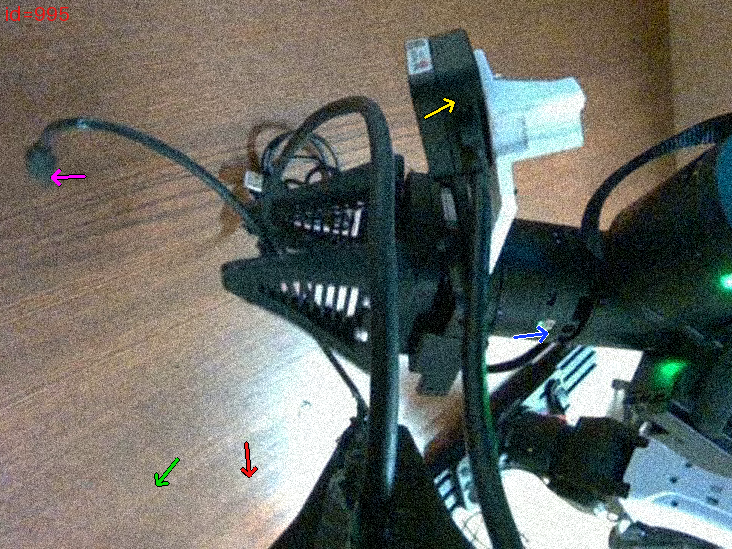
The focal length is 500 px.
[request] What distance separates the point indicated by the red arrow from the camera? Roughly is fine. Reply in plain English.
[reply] It's 15 inches away.
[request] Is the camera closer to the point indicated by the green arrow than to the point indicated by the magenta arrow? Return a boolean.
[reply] false
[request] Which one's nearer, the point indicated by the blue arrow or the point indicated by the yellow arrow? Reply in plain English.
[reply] It looks like the point indicated by the yellow arrow is nearer.
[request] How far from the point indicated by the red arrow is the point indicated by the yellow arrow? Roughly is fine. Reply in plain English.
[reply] Around 13 inches.
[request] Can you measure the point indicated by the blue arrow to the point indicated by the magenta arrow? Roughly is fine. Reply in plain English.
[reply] roughly 11 inches
